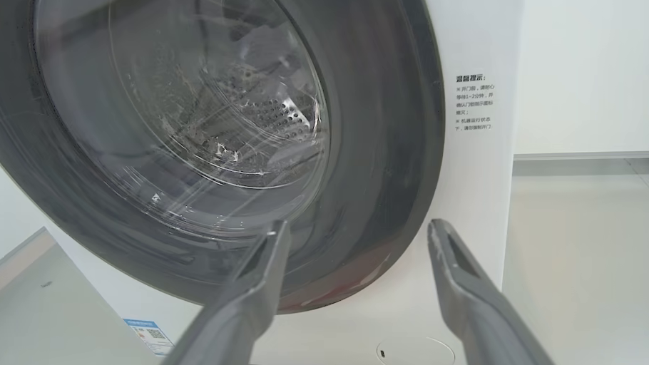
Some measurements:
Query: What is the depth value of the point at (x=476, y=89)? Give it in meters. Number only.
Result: 0.289
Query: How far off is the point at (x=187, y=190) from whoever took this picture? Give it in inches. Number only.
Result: 18.2
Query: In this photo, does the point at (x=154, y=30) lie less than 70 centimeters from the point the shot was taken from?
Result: yes
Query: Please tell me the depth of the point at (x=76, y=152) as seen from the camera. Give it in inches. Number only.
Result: 17.1
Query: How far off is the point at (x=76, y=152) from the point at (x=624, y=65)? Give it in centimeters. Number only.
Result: 104.8
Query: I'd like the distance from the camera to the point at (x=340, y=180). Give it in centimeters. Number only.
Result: 32.8
